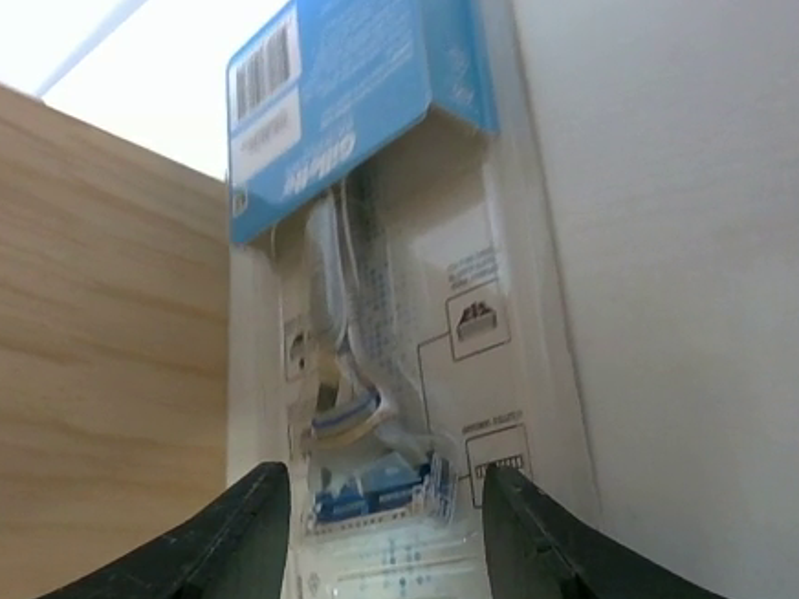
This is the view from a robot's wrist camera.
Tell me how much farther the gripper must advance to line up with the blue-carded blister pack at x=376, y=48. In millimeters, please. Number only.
92
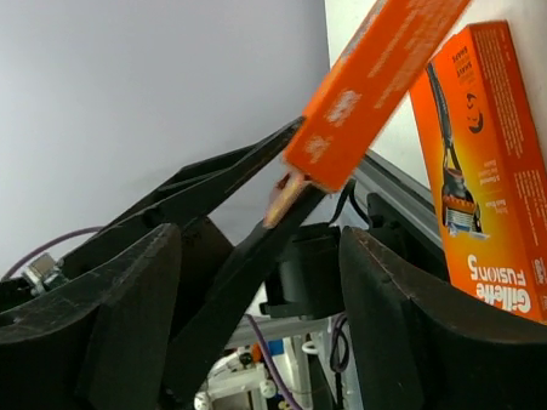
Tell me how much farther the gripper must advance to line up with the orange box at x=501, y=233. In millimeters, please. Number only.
71
